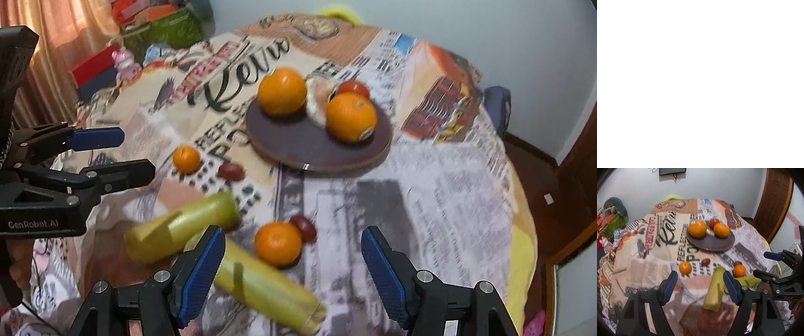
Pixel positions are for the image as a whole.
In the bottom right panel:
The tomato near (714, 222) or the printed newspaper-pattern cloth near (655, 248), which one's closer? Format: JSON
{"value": "printed newspaper-pattern cloth"}
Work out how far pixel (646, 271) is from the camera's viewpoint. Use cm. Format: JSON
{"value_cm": 17}
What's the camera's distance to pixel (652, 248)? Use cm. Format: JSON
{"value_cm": 23}
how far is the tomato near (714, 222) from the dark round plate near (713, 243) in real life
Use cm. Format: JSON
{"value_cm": 10}
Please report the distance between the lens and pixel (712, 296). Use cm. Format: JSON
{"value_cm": 14}
